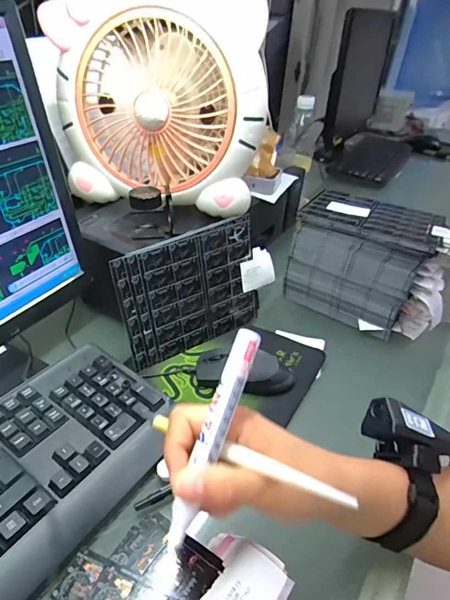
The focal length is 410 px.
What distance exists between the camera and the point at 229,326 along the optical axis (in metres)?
0.57

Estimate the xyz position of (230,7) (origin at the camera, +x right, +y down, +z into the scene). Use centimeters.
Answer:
(0.5, -31.2, 45.8)

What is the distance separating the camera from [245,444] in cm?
24.5

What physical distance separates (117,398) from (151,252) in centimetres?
16.6

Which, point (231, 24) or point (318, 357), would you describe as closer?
point (231, 24)

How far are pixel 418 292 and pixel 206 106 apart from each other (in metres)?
0.37

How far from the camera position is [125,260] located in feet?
1.45

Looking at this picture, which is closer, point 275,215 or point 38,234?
point 38,234

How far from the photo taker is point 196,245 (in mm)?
501

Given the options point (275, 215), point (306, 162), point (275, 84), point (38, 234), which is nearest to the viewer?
point (38, 234)

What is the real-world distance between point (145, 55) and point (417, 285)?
0.47m

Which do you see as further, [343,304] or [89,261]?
[343,304]

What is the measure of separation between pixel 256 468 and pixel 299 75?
190.1 cm

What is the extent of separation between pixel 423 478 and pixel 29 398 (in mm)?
355

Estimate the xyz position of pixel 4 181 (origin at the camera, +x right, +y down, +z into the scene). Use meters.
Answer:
(-0.218, -0.116, 0.398)

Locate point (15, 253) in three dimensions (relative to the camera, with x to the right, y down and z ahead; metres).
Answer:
(-0.222, -0.049, 0.423)

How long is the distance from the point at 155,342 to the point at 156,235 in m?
0.14

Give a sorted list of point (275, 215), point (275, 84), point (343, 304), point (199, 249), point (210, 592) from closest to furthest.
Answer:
1. point (210, 592)
2. point (199, 249)
3. point (343, 304)
4. point (275, 215)
5. point (275, 84)

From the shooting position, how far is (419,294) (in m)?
0.57

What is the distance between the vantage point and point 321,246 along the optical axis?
587 millimetres

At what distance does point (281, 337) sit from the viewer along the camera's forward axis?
0.56 meters

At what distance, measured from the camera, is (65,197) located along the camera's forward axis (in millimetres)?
463

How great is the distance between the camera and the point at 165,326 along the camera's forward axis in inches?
19.66
